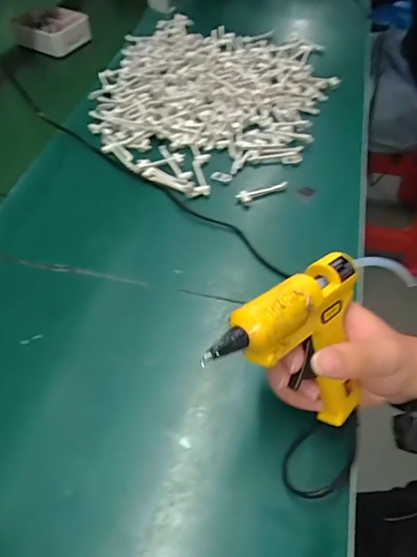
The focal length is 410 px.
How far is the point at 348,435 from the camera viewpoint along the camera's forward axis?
341 mm

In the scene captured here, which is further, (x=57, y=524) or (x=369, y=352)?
(x=57, y=524)

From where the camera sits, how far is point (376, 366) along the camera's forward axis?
10.87 inches

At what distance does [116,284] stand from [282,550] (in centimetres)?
28.6

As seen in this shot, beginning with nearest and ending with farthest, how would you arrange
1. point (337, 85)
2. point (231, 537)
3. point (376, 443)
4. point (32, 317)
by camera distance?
point (231, 537) → point (32, 317) → point (376, 443) → point (337, 85)

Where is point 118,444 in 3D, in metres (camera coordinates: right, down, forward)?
(-0.077, 0.141, 0.351)

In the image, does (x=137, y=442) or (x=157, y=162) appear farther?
(x=157, y=162)

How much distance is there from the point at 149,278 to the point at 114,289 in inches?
1.58

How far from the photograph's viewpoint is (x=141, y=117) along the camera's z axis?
0.601 meters

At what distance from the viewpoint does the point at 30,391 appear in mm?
381

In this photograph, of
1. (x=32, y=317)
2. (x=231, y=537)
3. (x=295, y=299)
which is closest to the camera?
(x=295, y=299)

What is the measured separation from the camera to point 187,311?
43.0 cm

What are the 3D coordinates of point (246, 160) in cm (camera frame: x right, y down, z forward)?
(5.2, -16.0, 56.1)

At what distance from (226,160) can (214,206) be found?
3.54 inches

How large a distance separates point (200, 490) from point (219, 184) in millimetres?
362

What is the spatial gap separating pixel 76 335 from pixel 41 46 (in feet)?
2.074

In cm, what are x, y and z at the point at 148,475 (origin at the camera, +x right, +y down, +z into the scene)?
(-4.9, 16.0, 33.6)

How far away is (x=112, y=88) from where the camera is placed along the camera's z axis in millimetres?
666

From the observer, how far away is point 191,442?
1.150 feet

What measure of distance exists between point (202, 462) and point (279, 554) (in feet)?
0.281

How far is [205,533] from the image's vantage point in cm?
31.3

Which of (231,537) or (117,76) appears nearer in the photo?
(231,537)

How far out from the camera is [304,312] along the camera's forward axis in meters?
0.267
